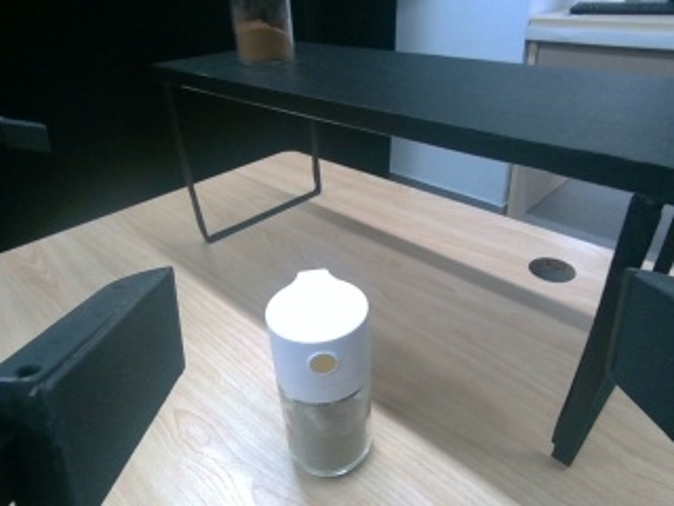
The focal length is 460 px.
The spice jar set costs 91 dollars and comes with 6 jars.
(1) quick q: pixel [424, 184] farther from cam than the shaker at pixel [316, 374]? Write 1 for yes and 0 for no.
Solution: 1
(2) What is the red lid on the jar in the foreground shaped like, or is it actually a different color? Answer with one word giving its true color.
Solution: White
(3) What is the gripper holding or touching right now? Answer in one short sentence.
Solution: The gripper is not holding or touching anything.
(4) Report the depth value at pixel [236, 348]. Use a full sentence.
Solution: Seen from the camera, pixel [236, 348] lies at a depth of 51.3 centimeters.
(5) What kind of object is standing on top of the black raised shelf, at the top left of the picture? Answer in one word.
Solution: Jar
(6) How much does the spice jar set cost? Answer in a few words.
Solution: 91 dollars
